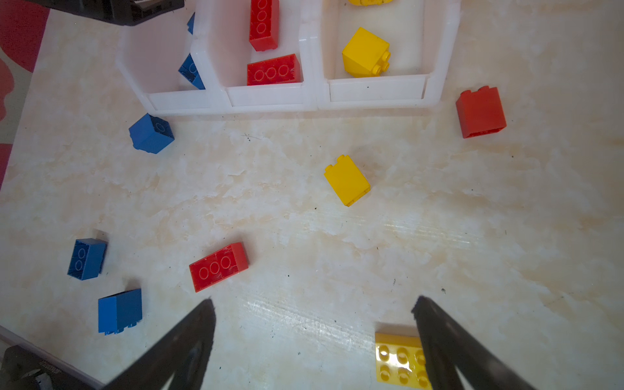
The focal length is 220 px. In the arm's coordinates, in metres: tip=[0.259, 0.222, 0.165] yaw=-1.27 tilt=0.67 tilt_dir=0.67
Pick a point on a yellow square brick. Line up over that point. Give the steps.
Yellow square brick: pixel (347, 180)
Where the gripper would land: (350, 257)
Offset right in the picture ≈ 0.002 m
Offset up in the picture ≈ 0.074 m
Picture right, in the arm's axes = (cos(yaw), sin(yaw)) = (cos(-1.27), sin(-1.27)) = (0.296, -0.955)
Picture up, in the arm's axes = (-sin(yaw), cos(yaw)) = (0.955, 0.296)
Move = offset right × picture right + offset up × picture up = 0.002 × (0.296, -0.955) + 0.074 × (0.955, 0.296) = (0.071, 0.020) m
New position = tip + move = (0.259, 0.222) + (0.071, 0.020) = (0.330, 0.242) m
Distance to move = √(0.071² + 0.020²) = 0.074 m
Already lined up (within 0.02 m)? 0.074 ≥ 0.02, so no
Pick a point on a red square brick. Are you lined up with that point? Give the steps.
Red square brick: pixel (480, 113)
Where the gripper would land: (350, 257)
Offset right in the picture ≈ 0.130 m
Offset up in the picture ≈ 0.132 m
Picture right, in the arm's axes = (cos(yaw), sin(yaw)) = (cos(-1.27), sin(-1.27)) = (0.296, -0.955)
Picture up, in the arm's axes = (-sin(yaw), cos(yaw)) = (0.955, 0.296)
Move = offset right × picture right + offset up × picture up = 0.130 × (0.296, -0.955) + 0.132 × (0.955, 0.296) = (0.165, -0.085) m
New position = tip + move = (0.259, 0.222) + (0.165, -0.085) = (0.424, 0.137) m
Distance to move = √(0.165² + (-0.085)²) = 0.186 m
Lined up (within 0.02 m)? 0.186 ≥ 0.02, so no
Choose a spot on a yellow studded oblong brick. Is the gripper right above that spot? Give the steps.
Yellow studded oblong brick: pixel (398, 361)
Where the gripper would land: (350, 257)
Offset right in the picture ≈ 0.043 m
Offset up in the picture ≈ -0.082 m
Picture right, in the arm's axes = (cos(yaw), sin(yaw)) = (cos(-1.27), sin(-1.27)) = (0.296, -0.955)
Picture up, in the arm's axes = (-sin(yaw), cos(yaw)) = (0.955, 0.296)
Move = offset right × picture right + offset up × picture up = 0.043 × (0.296, -0.955) + (-0.082) × (0.955, 0.296) = (-0.066, -0.065) m
New position = tip + move = (0.259, 0.222) + (-0.066, -0.065) = (0.193, 0.157) m
Distance to move = √((-0.066)² + (-0.065)²) = 0.093 m
Lined up (within 0.02 m)? 0.093 ≥ 0.02, so no
